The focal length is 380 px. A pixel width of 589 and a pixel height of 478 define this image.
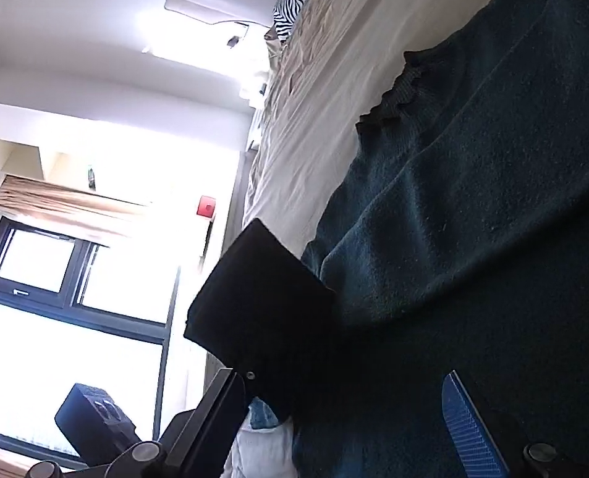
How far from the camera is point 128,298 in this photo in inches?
103.67

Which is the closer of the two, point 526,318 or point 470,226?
point 526,318

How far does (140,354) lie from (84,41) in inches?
85.81

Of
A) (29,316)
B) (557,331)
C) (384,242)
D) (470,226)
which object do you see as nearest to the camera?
(557,331)

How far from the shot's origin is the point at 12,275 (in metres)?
2.342

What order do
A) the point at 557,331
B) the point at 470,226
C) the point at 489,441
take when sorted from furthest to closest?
the point at 470,226 → the point at 557,331 → the point at 489,441

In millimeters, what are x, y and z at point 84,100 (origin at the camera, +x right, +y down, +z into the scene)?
(-1399, -933, 2152)

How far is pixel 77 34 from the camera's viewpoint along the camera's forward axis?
1973 mm

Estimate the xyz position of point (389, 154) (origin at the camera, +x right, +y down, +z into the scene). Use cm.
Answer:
(8.7, -8.1, 34.8)

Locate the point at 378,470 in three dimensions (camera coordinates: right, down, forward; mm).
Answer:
(56, 163, 231)

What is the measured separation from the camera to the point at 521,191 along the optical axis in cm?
17.8

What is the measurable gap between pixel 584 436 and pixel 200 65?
8.469 ft

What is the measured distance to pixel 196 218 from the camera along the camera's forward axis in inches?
115.22

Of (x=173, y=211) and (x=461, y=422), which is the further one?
(x=173, y=211)

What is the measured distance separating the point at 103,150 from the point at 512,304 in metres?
2.678

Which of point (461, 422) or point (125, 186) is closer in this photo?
point (461, 422)

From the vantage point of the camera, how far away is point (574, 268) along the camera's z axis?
5.46 inches

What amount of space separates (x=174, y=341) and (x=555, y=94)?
8.591 feet

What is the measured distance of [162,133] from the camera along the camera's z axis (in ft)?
7.554

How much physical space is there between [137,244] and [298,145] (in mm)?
2373

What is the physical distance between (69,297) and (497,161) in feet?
9.483

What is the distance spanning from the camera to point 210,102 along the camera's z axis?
2.530 meters

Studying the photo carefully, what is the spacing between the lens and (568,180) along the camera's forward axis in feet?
0.483
